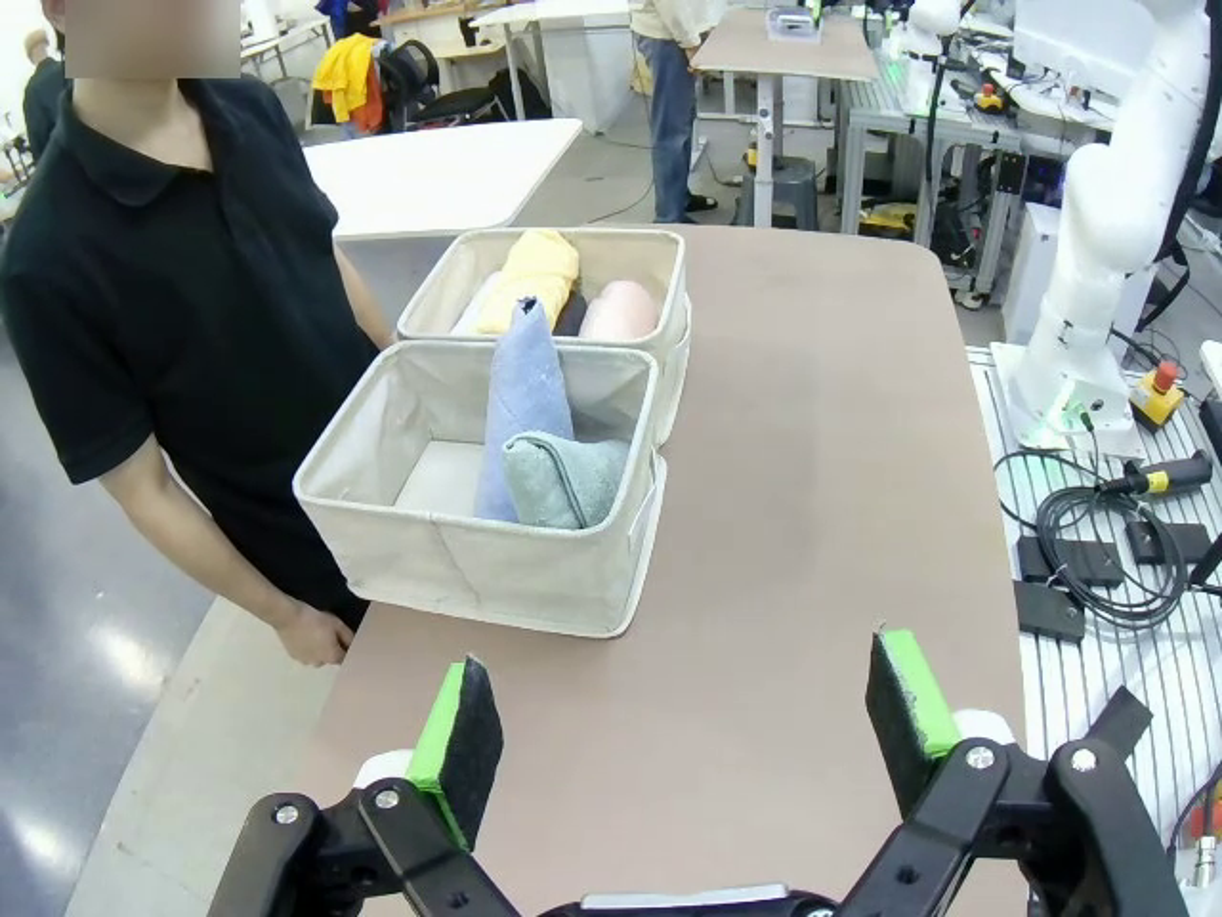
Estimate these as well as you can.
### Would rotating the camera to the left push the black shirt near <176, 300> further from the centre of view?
no

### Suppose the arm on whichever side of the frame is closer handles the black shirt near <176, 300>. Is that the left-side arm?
yes

